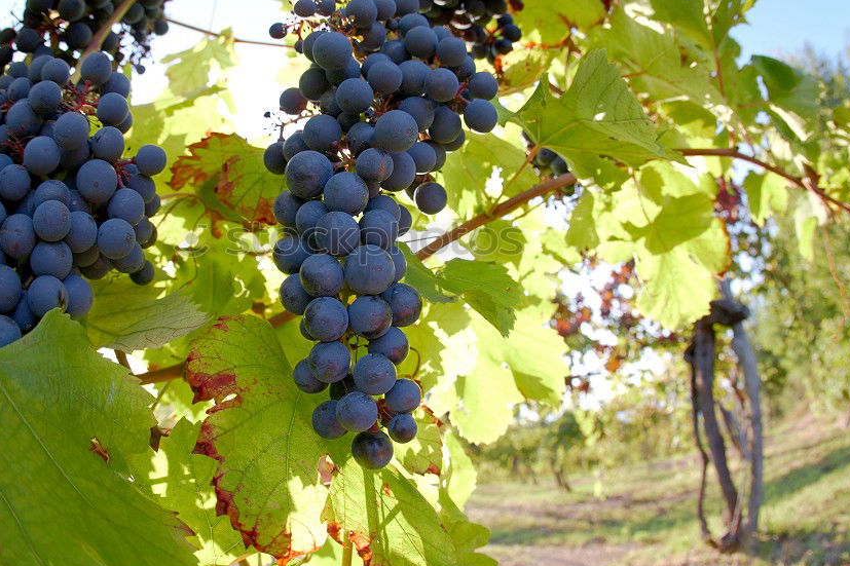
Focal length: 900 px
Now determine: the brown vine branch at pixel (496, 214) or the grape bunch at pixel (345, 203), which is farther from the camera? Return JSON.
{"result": "brown vine branch"}
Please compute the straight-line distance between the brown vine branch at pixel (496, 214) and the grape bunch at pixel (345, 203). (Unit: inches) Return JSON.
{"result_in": 5.6}
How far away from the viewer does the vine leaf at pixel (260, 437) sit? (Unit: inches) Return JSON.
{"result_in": 12.1}
